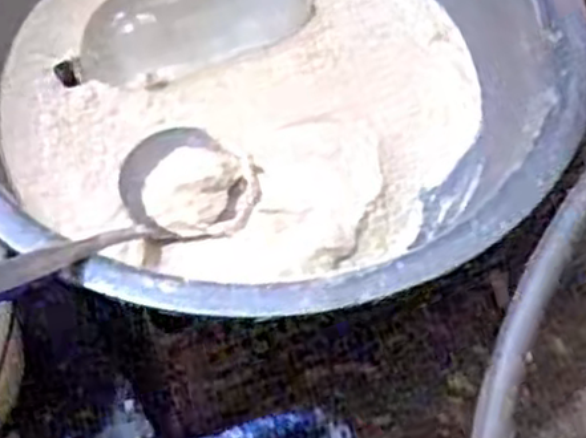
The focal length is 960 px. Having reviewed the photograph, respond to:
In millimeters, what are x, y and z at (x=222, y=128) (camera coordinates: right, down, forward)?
(-62, -80, 834)

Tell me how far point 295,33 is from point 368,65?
0.246 ft

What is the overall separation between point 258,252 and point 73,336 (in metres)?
0.169

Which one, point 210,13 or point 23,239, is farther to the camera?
point 210,13

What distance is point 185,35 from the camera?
868mm

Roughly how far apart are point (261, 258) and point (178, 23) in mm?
244

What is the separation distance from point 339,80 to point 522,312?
0.422m

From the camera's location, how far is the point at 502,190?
0.700 metres

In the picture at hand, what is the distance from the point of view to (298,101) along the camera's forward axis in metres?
0.865

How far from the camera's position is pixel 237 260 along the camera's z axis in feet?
2.514

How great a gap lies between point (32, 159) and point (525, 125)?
1.343 feet

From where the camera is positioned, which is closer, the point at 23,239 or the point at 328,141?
the point at 23,239

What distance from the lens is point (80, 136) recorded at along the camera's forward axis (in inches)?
32.41

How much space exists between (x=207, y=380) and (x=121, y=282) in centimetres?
25.9

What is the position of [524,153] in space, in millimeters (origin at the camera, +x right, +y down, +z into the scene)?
(171, -50, 717)

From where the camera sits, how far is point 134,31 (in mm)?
853

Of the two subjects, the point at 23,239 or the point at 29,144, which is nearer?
the point at 23,239

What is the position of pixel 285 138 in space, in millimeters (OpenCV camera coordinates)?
(-8, -72, 845)

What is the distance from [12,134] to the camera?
823 mm

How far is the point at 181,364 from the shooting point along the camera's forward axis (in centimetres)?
84.5

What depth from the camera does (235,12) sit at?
884 mm
